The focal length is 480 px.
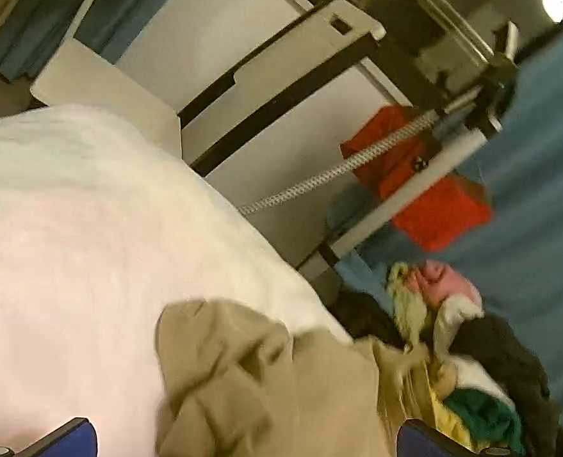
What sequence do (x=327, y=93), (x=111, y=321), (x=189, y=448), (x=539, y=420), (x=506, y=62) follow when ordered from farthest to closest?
(x=327, y=93)
(x=539, y=420)
(x=506, y=62)
(x=111, y=321)
(x=189, y=448)

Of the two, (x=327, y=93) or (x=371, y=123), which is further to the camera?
(x=327, y=93)

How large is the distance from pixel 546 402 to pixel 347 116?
102.6 centimetres

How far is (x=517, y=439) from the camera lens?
1049mm

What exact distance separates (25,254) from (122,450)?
0.118m

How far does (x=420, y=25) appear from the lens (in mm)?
1496

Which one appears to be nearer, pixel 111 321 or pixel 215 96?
pixel 111 321

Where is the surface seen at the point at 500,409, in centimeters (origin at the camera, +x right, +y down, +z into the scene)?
(54.5, 42.0, 102.9)

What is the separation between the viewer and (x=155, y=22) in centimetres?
153.5

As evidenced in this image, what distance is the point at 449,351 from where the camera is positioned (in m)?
1.119

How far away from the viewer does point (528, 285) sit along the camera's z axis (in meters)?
1.413

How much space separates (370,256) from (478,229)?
14.04 inches

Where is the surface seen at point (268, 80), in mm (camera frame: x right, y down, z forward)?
(-26, -332, 1037)

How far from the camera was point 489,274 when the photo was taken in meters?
1.437

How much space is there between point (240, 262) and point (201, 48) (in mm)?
1338

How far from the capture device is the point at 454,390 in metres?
1.067

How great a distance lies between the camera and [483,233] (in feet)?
4.610
